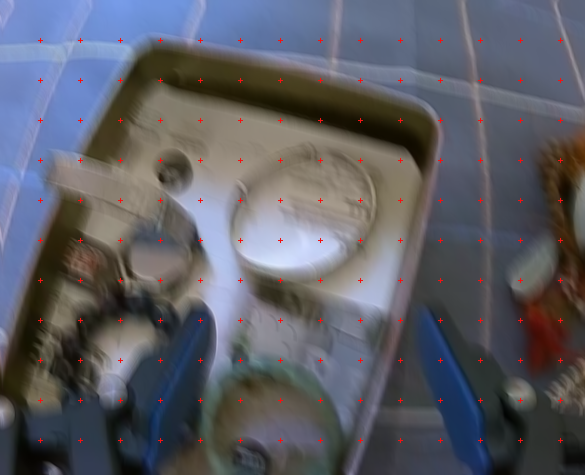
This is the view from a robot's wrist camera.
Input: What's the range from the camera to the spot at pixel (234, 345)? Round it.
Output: 18 centimeters
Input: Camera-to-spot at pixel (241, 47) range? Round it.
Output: 22 centimeters
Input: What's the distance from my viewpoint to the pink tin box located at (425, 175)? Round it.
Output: 17 centimeters
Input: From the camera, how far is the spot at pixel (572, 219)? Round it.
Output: 18 centimeters
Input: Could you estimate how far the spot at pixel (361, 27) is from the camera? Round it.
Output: 23 centimeters
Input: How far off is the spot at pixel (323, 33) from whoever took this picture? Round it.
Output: 23 centimeters
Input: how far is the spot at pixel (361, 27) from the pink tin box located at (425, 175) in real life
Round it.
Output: 12 centimeters
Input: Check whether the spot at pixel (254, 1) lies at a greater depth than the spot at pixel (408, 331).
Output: yes
